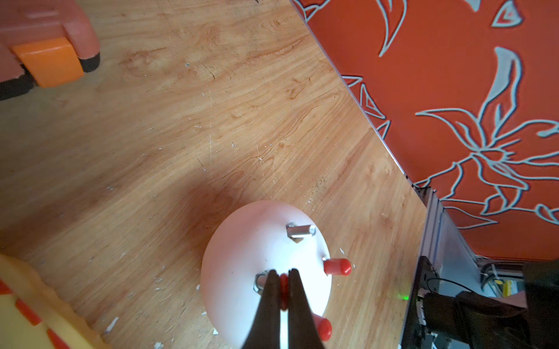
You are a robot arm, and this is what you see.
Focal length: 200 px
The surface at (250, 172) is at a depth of 275 millimetres.
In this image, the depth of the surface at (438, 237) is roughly 520 millimetres.
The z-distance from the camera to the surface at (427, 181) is 577 millimetres.
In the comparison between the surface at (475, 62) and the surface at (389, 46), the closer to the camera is the surface at (475, 62).
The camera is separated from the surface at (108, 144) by 198 millimetres.
